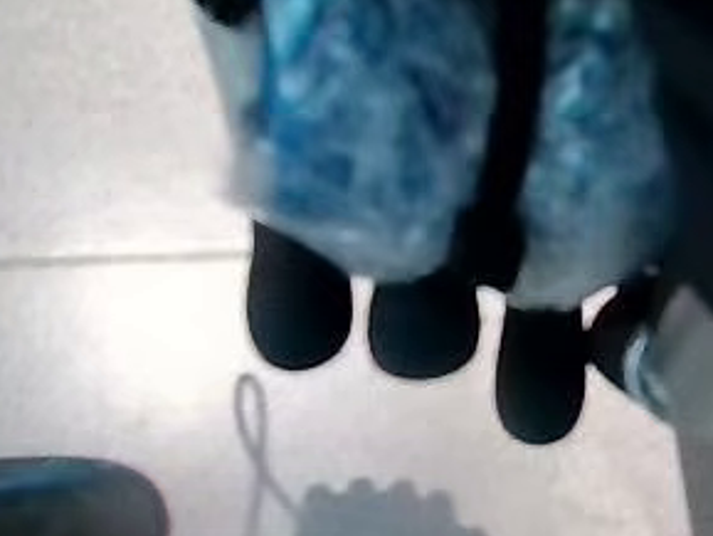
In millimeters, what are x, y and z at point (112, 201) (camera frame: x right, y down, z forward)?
(-121, -29, 445)

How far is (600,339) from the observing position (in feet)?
0.408

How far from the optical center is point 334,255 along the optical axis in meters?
0.097

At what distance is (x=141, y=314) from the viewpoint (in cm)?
42.6

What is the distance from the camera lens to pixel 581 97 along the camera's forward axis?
86 millimetres

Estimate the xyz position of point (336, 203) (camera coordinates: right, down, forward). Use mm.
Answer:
(-2, -7, 89)

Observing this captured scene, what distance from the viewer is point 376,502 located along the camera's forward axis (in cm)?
40.2

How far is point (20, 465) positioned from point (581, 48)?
1.197 feet

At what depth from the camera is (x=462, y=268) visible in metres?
0.099

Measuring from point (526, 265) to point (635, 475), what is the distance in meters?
0.376

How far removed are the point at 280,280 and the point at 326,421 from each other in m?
0.295

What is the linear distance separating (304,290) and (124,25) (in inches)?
15.23

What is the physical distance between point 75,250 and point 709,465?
1.211 ft

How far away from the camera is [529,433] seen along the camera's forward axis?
13.3 centimetres

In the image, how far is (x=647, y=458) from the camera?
1.401 ft

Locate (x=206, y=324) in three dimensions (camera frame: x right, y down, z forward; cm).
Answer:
(-7.6, 3.1, 42.7)

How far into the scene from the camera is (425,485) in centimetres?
40.7
